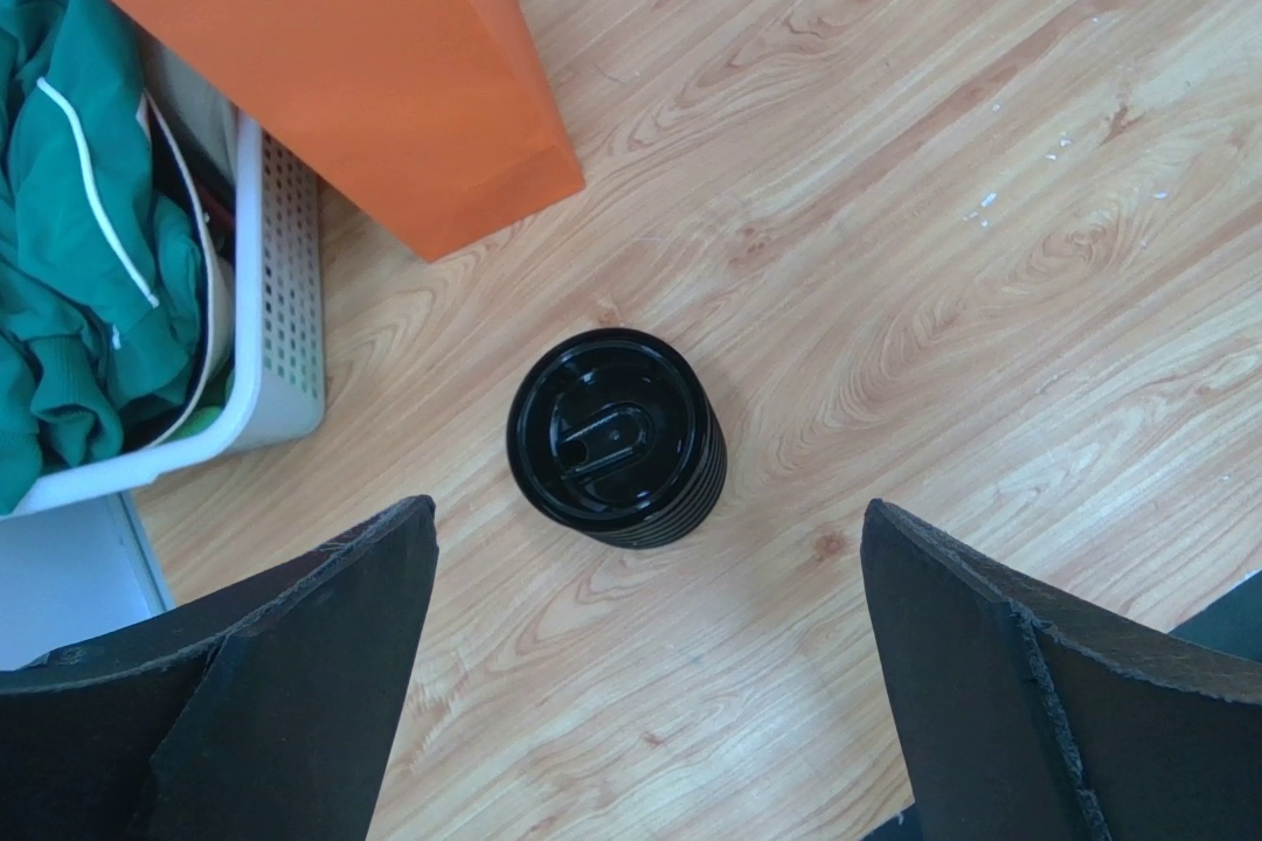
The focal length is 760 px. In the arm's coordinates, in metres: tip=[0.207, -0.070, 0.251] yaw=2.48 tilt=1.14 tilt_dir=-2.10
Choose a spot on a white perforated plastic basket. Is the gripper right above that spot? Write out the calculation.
White perforated plastic basket: pixel (284, 360)
Where the gripper would land: (779, 582)
Error right in the picture ~ -0.257 m
Error up in the picture ~ 0.115 m
Picture right, in the arm's axes = (cos(yaw), sin(yaw)) = (cos(2.48), sin(2.48)) = (-0.789, 0.614)
Picture up, in the arm's axes = (-sin(yaw), cos(yaw)) = (-0.614, -0.789)
Move = error right * picture right + error up * picture up = -0.257 * (-0.789, 0.614) + 0.115 * (-0.614, -0.789) = (0.132, -0.249) m
Goal = tip + move = (0.207, -0.070) + (0.132, -0.249) = (0.339, -0.319) m
Distance to move = sqrt(0.132**2 + (-0.249)**2) = 0.282 m
Lined up (within 0.02 m)? 0.282 >= 0.02, so no
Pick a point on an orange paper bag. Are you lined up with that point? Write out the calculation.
Orange paper bag: pixel (393, 85)
Where the gripper would land: (779, 582)
Error right in the picture ~ -0.150 m
Error up in the picture ~ 0.212 m
Picture right, in the arm's axes = (cos(yaw), sin(yaw)) = (cos(2.48), sin(2.48)) = (-0.789, 0.614)
Picture up, in the arm's axes = (-sin(yaw), cos(yaw)) = (-0.614, -0.789)
Move = error right * picture right + error up * picture up = -0.150 * (-0.789, 0.614) + 0.212 * (-0.614, -0.789) = (-0.012, -0.259) m
Goal = tip + move = (0.207, -0.070) + (-0.012, -0.259) = (0.195, -0.329) m
Distance to move = sqrt((-0.012)**2 + (-0.259)**2) = 0.259 m
Lined up (within 0.02 m)? 0.259 >= 0.02, so no
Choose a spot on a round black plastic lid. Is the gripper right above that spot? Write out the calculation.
Round black plastic lid: pixel (611, 430)
Where the gripper would land: (779, 582)
Error right in the picture ~ -0.065 m
Error up in the picture ~ 0.064 m
Picture right, in the arm's axes = (cos(yaw), sin(yaw)) = (cos(2.48), sin(2.48)) = (-0.789, 0.614)
Picture up, in the arm's axes = (-sin(yaw), cos(yaw)) = (-0.614, -0.789)
Move = error right * picture right + error up * picture up = -0.065 * (-0.789, 0.614) + 0.064 * (-0.614, -0.789) = (0.012, -0.090) m
Goal = tip + move = (0.207, -0.070) + (0.012, -0.090) = (0.219, -0.160) m
Distance to move = sqrt(0.012**2 + (-0.090)**2) = 0.091 m
Lined up (within 0.02 m)? 0.091 >= 0.02, so no
